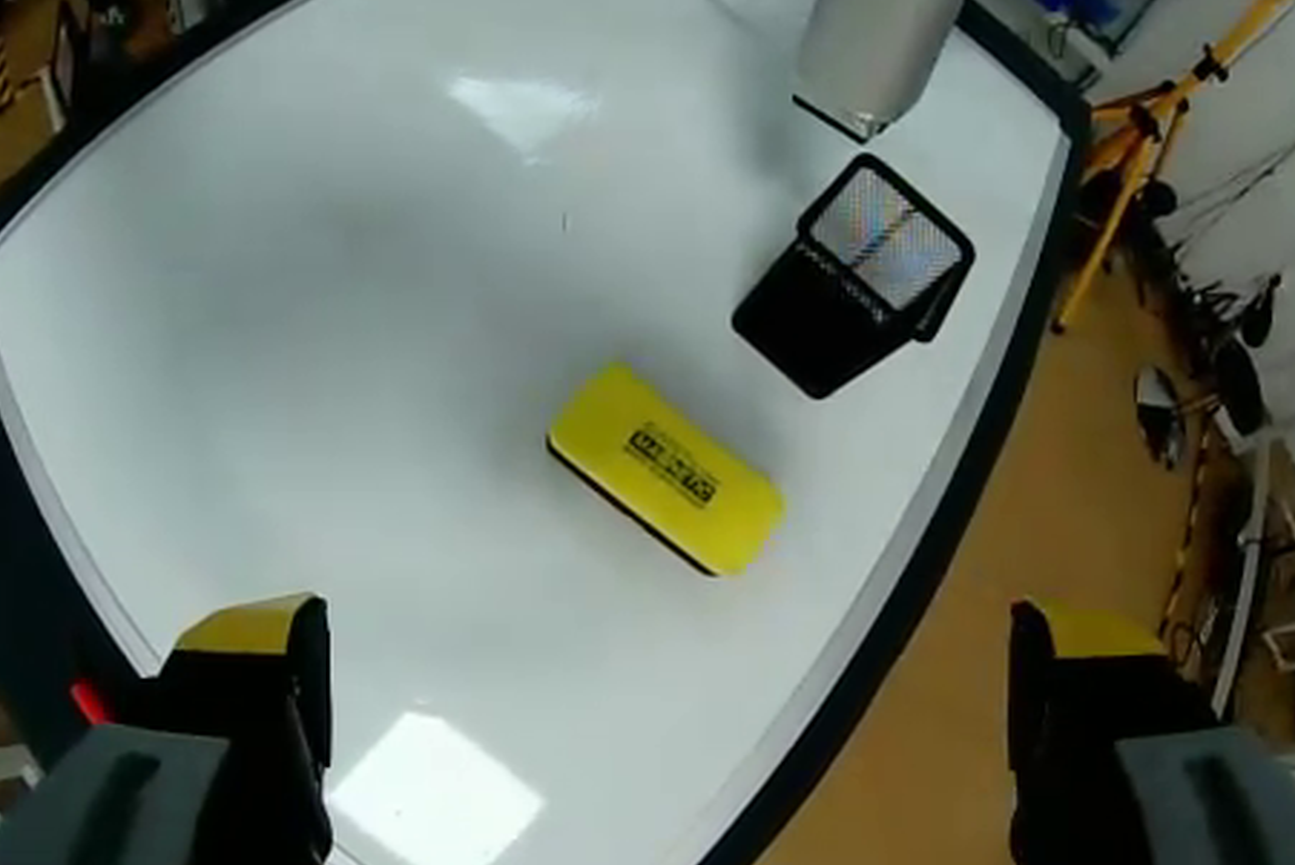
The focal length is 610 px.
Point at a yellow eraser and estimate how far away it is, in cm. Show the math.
Position in the image: (618, 435)
Opposite edges: (573, 397), (759, 546)
Size in the image = √((759 - 573)² + (546 - 397)²) = 238 px
True size ≈ 10.9 cm
Distance = focal length · true size / size in the image = 610 · 10.9 / 238 = 27.9 cm
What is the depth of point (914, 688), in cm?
105.4
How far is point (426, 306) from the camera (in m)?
0.297
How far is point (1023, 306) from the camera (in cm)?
41.6
